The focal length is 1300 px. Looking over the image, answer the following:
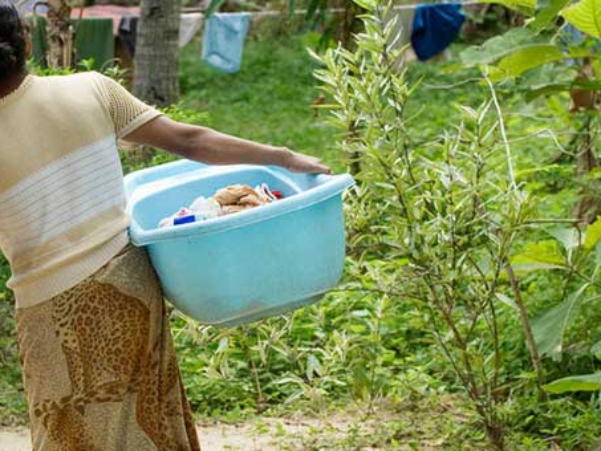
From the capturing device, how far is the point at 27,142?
278cm

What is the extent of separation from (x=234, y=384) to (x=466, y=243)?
1537 millimetres

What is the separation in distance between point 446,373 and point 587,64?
206 centimetres

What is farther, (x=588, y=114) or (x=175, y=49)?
(x=175, y=49)

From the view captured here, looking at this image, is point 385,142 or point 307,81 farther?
point 307,81

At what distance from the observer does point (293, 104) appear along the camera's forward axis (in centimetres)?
1291

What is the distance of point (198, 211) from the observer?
9.88 ft

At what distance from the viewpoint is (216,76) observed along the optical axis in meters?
15.1

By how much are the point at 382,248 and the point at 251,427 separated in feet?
2.62

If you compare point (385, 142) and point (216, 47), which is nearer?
point (385, 142)

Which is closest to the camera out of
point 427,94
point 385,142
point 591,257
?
point 385,142

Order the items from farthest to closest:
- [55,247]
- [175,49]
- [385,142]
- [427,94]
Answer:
[427,94] > [175,49] > [385,142] > [55,247]

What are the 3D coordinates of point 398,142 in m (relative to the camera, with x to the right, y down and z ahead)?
(0.28, -0.23, 3.64)

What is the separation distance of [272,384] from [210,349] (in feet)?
3.08

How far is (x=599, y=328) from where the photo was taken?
179 inches

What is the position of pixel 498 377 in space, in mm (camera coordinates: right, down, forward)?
(646, 497, 4260)

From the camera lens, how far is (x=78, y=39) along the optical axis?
12194mm

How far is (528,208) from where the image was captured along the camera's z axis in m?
3.48

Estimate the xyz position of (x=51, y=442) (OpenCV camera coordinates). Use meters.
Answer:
(-0.56, 0.49, 2.92)

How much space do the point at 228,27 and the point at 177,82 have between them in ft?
18.2

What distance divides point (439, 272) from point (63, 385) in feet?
3.88

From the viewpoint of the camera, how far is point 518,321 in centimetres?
489

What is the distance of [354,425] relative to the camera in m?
4.26
